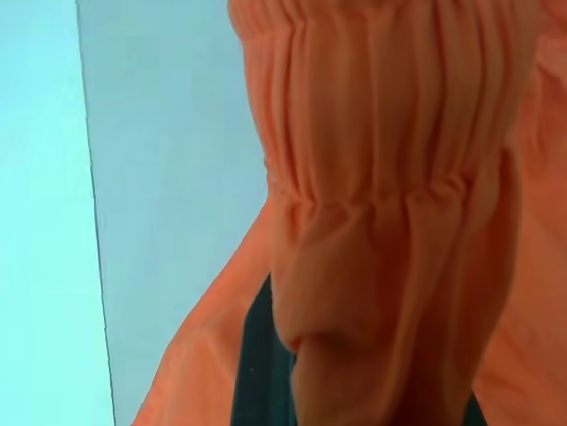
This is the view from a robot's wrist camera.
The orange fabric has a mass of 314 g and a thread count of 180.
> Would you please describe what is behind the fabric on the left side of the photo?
There is a plain, pale blue-green background with a brighter strip at the far left.
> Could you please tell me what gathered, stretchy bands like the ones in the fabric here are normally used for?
Keeping the fabric snug
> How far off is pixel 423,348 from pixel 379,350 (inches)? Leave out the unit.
0.3
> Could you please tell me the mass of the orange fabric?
314 g
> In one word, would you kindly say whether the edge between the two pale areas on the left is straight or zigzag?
Straight
